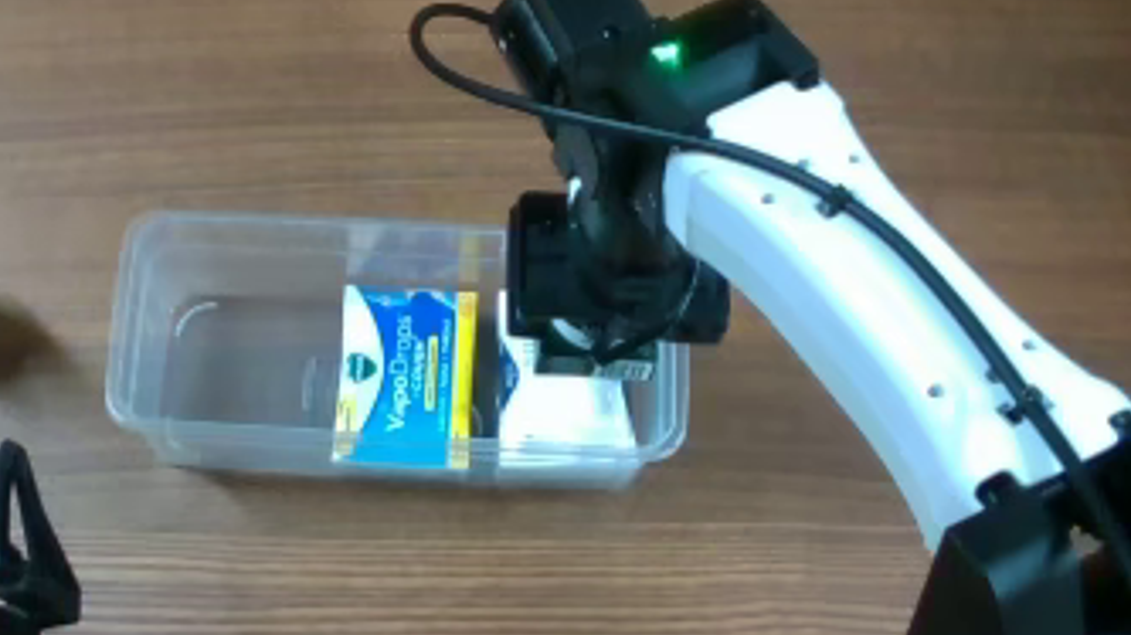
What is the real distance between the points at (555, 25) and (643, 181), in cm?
9.7
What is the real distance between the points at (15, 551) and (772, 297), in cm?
34.7
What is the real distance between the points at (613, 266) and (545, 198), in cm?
7.6
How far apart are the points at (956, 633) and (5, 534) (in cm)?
40.6
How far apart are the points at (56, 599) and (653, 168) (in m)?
0.33
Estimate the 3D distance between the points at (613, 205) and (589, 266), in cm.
9.5
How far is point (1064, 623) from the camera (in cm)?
45.7
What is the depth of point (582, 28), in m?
0.64
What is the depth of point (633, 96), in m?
0.56
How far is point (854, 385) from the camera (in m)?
0.52
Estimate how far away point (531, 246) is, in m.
0.75
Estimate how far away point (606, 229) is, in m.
0.67
